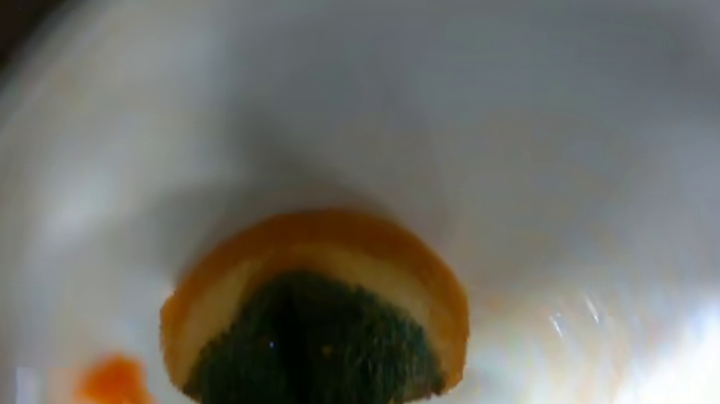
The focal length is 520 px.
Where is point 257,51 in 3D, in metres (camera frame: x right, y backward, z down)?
(-0.017, -0.083, -0.024)

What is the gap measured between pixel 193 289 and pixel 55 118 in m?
0.04

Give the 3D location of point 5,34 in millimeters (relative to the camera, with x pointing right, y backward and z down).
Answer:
(-54, -75, -26)

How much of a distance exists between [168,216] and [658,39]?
3.63 inches

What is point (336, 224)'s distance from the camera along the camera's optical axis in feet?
0.30

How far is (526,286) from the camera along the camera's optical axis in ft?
0.34

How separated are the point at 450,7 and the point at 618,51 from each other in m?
0.03

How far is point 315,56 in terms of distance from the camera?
0.278 feet

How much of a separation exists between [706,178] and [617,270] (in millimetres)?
25

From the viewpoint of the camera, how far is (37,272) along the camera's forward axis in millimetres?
85

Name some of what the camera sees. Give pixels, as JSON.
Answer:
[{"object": "sponge", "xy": [315, 326]}]

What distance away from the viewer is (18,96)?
78 millimetres

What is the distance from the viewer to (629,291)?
107 mm

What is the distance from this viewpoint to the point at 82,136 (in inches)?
3.19

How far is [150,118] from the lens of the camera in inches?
3.24

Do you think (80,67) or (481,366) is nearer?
(80,67)

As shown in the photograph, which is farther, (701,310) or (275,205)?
(701,310)
